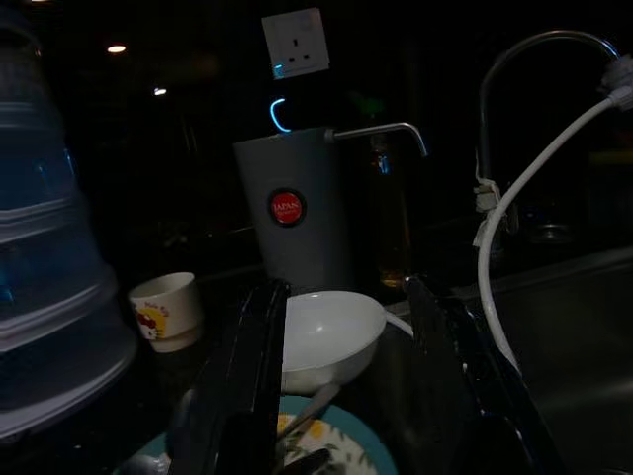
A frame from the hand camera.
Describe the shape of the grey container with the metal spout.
Roughly cylindrical.
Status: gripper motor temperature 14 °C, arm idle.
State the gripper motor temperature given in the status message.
The gripper motor temperature is 14 °C.
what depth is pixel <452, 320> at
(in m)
~0.083 meters
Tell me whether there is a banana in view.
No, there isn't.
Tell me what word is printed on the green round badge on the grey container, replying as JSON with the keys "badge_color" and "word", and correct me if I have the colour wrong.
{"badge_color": "red, not green", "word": "JAPAN"}
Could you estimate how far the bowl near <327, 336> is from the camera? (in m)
~0.449 meters
